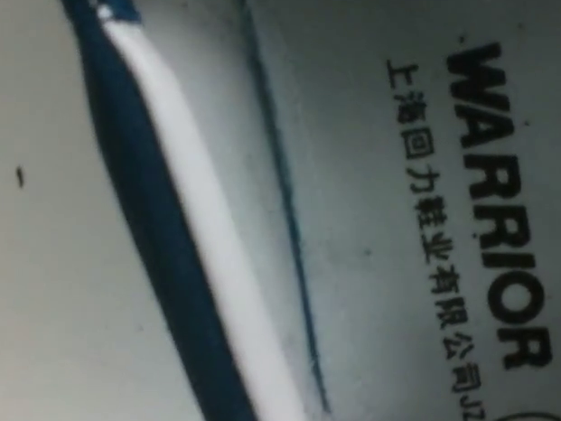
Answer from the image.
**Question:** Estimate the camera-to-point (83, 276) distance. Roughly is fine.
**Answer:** 15 cm

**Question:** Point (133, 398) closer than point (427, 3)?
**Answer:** No

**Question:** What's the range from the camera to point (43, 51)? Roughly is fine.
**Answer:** 14 cm

